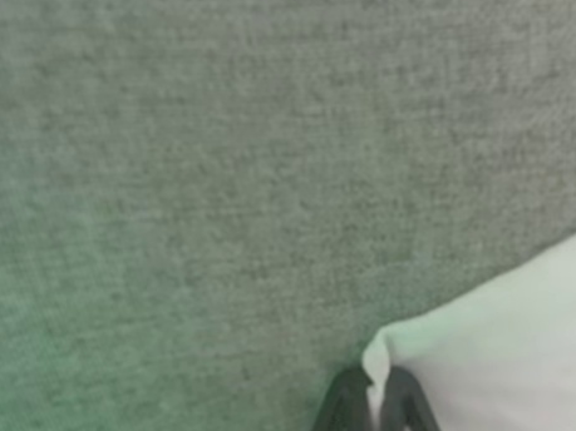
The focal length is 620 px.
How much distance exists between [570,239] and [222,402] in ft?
0.177

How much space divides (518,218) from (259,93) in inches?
1.51

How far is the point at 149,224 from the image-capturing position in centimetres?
8.1

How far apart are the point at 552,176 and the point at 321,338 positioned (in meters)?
0.039

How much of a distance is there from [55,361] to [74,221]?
0.019 metres

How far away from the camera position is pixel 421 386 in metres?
0.084

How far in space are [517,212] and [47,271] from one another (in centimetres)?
6.2

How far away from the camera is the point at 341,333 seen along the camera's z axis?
8.3 cm

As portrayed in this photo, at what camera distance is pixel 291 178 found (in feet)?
0.264

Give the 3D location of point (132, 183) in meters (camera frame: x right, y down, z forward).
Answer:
(-0.019, -0.004, 0.080)

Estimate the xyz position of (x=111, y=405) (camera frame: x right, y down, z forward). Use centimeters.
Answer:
(-2.3, 2.5, 8.4)

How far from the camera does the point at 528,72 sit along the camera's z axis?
80 mm

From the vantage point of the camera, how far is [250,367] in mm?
83

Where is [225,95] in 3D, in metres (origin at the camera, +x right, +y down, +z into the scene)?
(-0.007, -0.014, 0.079)

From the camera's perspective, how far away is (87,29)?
0.259ft

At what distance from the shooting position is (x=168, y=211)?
81mm

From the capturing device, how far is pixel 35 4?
79mm
